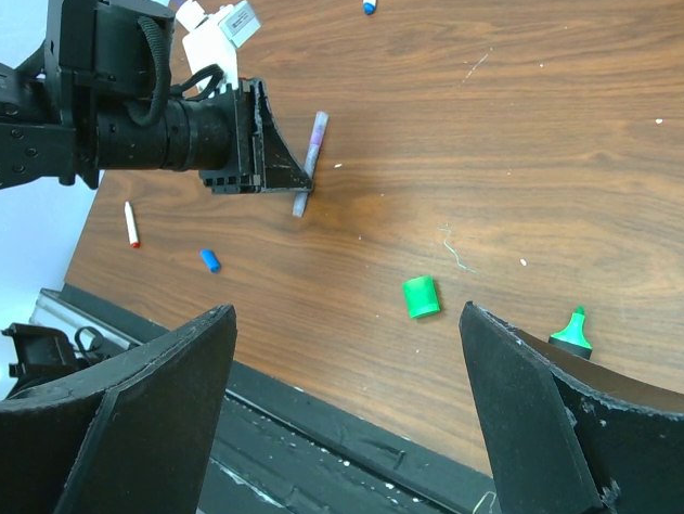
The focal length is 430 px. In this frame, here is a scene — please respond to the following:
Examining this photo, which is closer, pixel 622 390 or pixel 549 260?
pixel 622 390

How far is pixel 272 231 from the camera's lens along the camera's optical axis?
47.4 cm

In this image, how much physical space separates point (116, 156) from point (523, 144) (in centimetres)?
31.8

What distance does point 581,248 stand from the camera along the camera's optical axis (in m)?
0.311

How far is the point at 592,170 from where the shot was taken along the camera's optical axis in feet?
1.053

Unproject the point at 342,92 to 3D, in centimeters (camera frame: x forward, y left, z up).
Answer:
(47.4, 0.0, 18.2)

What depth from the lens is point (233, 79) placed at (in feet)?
1.180

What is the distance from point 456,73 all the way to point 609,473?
0.407 metres

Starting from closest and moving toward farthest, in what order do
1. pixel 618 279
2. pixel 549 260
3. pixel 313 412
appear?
1. pixel 618 279
2. pixel 549 260
3. pixel 313 412

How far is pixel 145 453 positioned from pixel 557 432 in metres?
0.080

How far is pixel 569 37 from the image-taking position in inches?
14.06

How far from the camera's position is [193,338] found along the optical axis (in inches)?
4.34

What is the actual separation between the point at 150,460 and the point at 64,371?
0.408 m

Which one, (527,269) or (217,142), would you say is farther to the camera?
(217,142)

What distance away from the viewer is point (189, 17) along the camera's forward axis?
0.360 m

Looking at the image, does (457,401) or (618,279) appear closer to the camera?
(618,279)

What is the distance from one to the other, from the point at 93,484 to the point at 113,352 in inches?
22.01

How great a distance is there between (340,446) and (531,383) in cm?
31.5

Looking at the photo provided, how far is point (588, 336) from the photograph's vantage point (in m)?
0.295

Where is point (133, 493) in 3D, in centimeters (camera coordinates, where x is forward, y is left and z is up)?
(8.0, 4.0, -4.5)

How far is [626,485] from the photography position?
6.1 cm

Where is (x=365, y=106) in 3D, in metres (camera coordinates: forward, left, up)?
(0.451, -0.025, 0.158)

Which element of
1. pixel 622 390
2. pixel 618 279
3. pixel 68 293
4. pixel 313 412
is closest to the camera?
pixel 622 390
